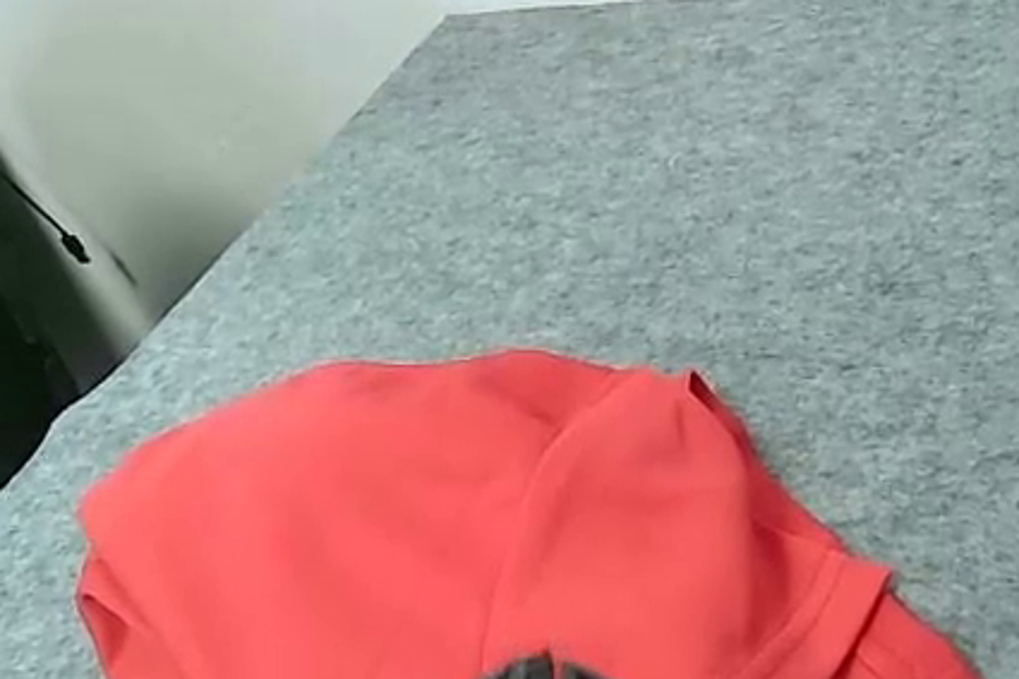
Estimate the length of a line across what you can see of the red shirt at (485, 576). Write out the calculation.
Actual size ≈ 23.7 cm
Edge pixels: (79, 591), (872, 562)
Size in the image = √((872 − 79)² + (591 − 562)²) = 794 px
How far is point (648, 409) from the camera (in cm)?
28.7
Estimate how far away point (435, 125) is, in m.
0.520
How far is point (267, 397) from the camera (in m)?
0.331
